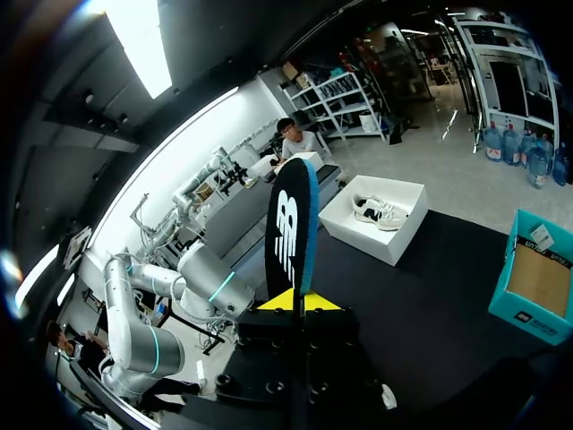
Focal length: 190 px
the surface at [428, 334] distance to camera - 374 mm
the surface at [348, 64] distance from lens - 2215 mm
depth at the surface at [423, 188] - 596 mm
